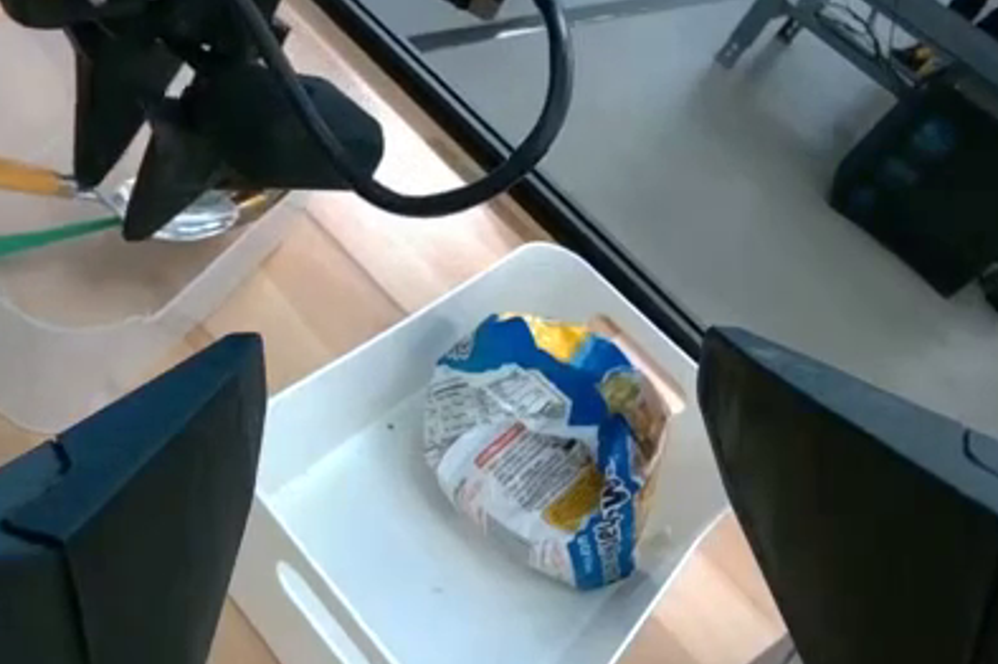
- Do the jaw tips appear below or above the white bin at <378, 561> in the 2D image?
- The jaw tips appear above the white bin at <378, 561> in the 2D image.
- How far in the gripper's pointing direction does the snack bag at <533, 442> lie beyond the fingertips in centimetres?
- Close to 16.9 cm.
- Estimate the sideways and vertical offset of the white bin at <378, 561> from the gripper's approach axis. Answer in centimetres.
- To line the gripper up with the white bin at <378, 561> in its own frame, it should move 2.9 cm to the left and 18.3 cm down.
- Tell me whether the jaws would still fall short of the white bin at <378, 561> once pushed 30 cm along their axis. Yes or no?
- no
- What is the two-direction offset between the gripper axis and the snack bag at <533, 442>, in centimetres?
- To center the snack bag at <533, 442> on the tool axis, the gripper moves 3.0 cm to the right and 12.6 cm down.
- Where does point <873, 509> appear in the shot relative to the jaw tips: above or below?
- In the shot, point <873, 509> is below the jaw tips.
